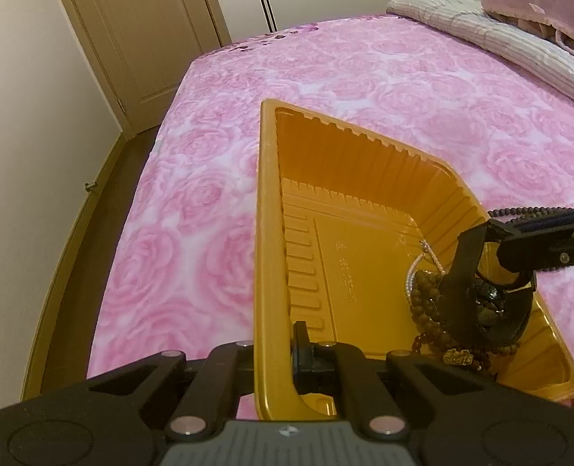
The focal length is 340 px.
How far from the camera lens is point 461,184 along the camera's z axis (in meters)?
0.300

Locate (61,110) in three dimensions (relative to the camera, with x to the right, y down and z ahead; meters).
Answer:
(-1.193, -0.659, 1.426)

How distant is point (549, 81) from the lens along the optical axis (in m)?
0.493

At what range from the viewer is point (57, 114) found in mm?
1391

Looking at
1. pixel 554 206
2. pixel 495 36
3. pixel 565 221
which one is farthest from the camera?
pixel 495 36

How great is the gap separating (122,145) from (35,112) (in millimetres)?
911

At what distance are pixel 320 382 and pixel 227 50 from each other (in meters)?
1.200

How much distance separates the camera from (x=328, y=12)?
73.55 inches

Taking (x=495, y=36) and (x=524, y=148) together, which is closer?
(x=524, y=148)

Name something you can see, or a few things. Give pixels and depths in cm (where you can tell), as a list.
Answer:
- orange tray (269, 230): 14.9 cm
- bed (214, 212): 39.7 cm
- black watch strap (463, 285)
- brown beads (427, 294): 22.7 cm

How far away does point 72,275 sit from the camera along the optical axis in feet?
4.335

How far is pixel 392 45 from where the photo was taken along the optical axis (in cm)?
79.3

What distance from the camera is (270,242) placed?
14.5 cm

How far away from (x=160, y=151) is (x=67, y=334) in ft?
3.259

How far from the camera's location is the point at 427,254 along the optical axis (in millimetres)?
293

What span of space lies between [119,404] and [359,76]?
0.731m

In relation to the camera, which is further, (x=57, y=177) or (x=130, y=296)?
(x=57, y=177)

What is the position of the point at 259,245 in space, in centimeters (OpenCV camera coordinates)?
(-1.2, 0.5, 14.5)
